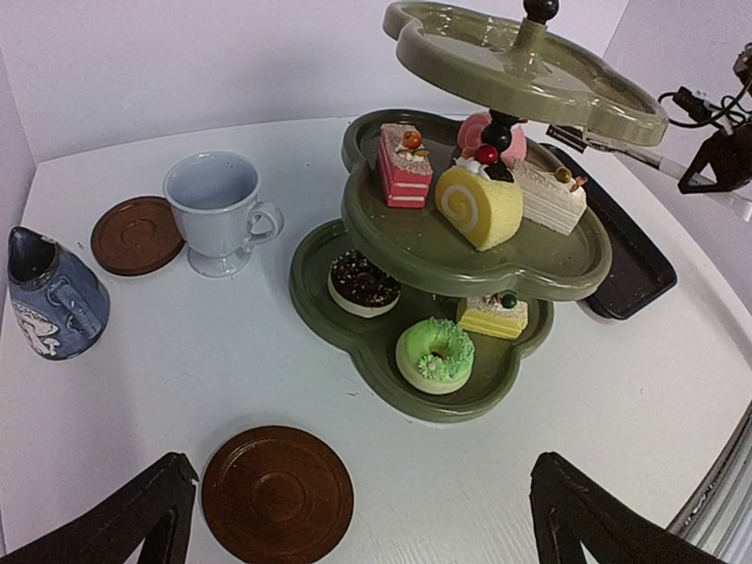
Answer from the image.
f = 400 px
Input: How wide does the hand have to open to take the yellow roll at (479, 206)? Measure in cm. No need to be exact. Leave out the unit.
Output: 6
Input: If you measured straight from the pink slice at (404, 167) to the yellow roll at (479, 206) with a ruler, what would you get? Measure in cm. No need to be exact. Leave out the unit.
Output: 6
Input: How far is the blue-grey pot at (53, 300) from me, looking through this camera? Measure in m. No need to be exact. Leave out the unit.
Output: 0.25
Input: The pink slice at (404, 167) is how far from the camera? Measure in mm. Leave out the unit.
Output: 259
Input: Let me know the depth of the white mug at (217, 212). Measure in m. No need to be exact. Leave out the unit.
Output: 0.30
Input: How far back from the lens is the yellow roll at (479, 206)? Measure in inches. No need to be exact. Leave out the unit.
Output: 10
